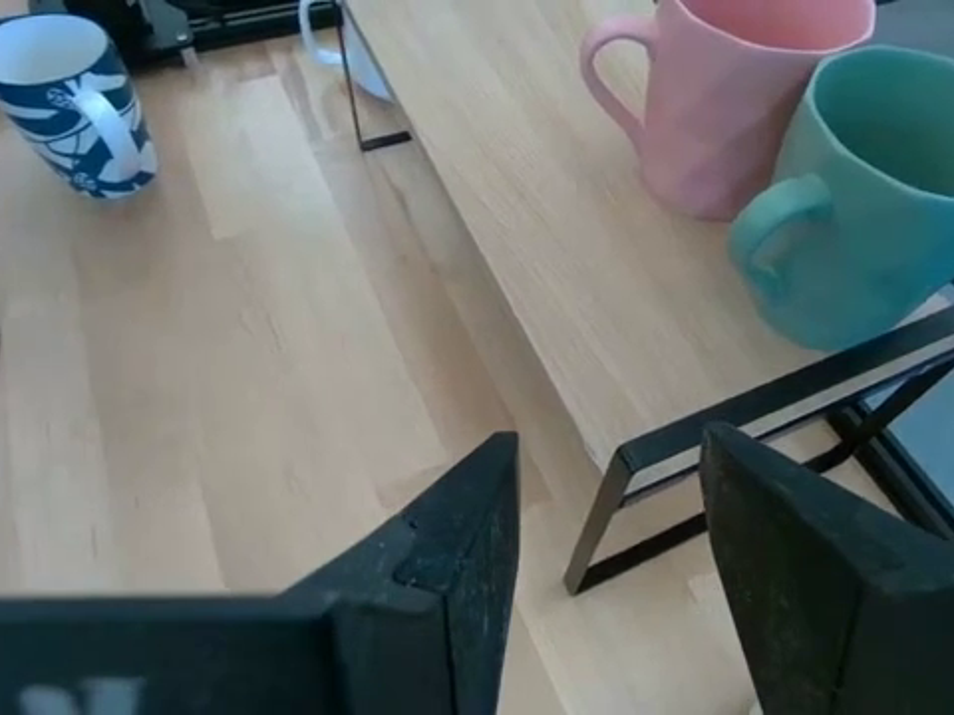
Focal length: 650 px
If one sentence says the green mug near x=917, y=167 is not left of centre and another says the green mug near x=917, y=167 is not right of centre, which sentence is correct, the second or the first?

The first

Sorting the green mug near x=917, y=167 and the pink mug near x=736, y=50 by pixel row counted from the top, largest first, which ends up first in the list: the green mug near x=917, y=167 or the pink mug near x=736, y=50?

The green mug

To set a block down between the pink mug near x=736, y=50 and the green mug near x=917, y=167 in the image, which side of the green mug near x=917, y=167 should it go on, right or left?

Left

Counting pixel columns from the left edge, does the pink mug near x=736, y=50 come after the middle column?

Yes

